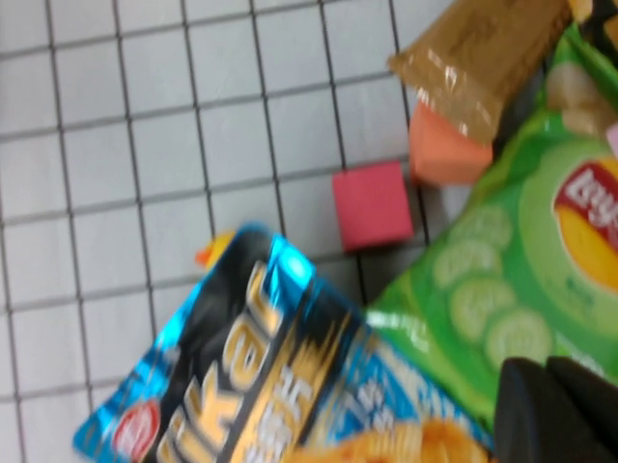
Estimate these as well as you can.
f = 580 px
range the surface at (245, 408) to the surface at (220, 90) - 19.8 centimeters
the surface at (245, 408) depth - 28.4 centimeters
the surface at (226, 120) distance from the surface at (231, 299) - 13.1 centimeters
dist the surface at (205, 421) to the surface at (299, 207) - 13.9 centimeters
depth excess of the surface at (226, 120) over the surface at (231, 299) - 7.7 centimeters
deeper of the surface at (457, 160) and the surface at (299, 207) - The surface at (299, 207)
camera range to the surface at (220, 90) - 36.9 centimeters
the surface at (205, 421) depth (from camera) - 28.7 centimeters
